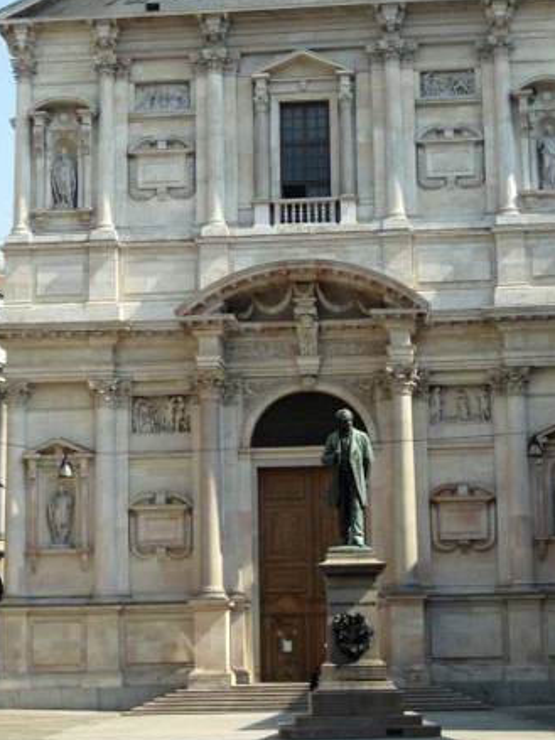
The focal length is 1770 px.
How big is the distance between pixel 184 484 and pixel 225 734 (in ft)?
33.2

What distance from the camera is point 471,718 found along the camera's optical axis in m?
32.2

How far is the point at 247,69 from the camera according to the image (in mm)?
39861

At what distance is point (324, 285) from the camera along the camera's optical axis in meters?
38.4

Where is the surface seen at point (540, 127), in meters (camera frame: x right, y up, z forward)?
(5.85, 5.40, 39.12)

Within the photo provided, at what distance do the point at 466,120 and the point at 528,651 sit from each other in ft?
38.4

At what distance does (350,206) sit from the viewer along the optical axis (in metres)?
39.0

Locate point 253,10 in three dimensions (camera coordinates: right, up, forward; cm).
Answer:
(-53, 804, 3946)

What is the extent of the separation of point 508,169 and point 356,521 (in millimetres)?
13597

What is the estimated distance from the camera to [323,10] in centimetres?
3959

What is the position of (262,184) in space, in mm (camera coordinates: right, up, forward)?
(-339, 4139, 39407)

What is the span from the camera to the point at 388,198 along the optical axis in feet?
127

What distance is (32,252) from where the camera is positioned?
39.4 m

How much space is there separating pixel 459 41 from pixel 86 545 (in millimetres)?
13894

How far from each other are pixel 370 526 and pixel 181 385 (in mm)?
5142

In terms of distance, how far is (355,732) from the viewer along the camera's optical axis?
25.2 m

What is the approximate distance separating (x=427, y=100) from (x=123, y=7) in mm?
7218

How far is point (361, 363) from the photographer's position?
3839cm
